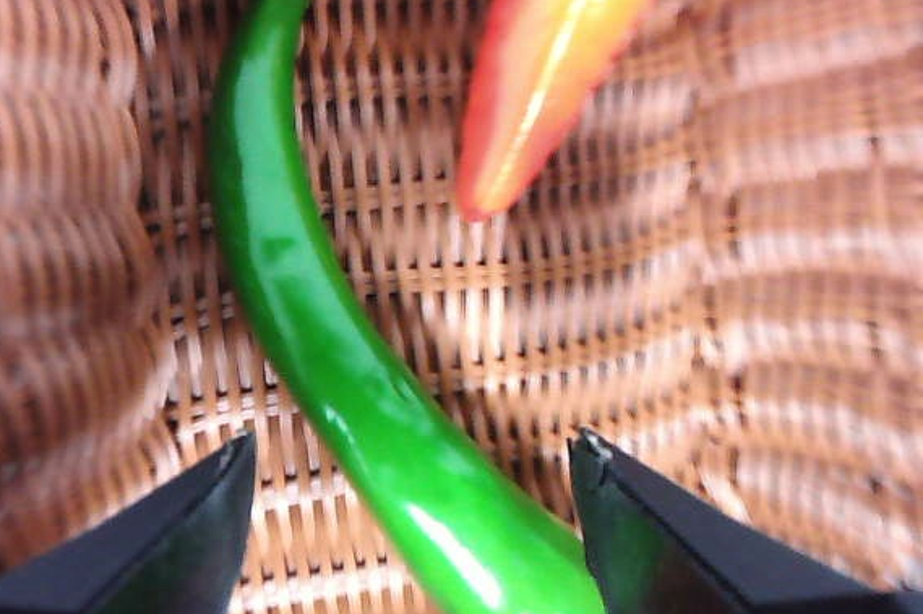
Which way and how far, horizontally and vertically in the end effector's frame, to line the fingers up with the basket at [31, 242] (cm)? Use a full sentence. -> Aligning the claw with the basket at [31, 242] in the gripper's own frame takes 6.6 cm left and 3.8 cm up.
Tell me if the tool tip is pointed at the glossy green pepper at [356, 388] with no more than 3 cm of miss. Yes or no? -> Yes
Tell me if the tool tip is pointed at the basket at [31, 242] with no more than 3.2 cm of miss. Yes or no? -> No
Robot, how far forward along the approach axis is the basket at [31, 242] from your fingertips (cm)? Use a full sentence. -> To be level with the basket at [31, 242], the gripper must still advance 0.8 cm.
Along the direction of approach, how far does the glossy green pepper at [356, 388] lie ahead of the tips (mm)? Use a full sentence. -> Moving straight along its axis, the tool tip reaches the level of the glossy green pepper at [356, 388] after 16 mm.
